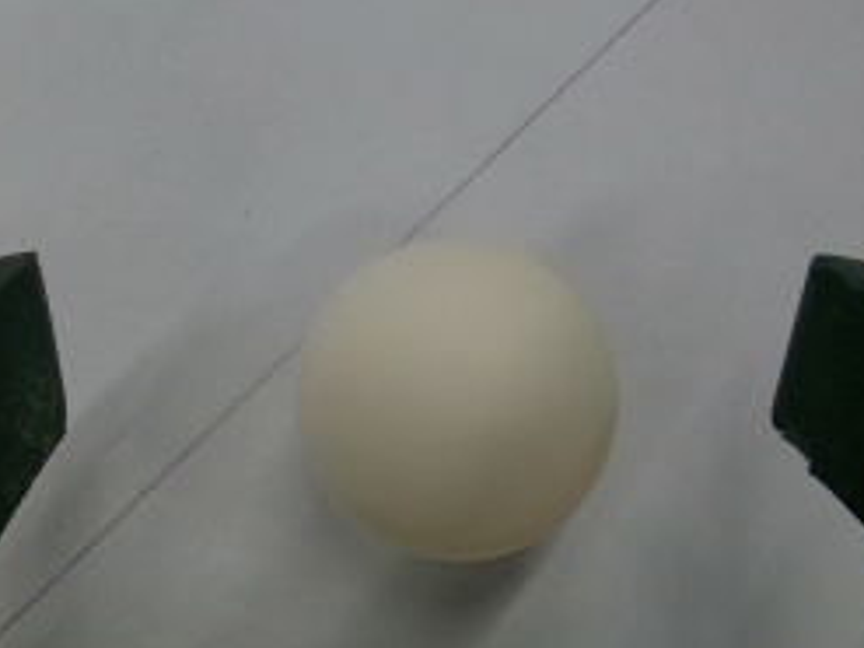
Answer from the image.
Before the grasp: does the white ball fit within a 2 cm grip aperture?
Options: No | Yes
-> No
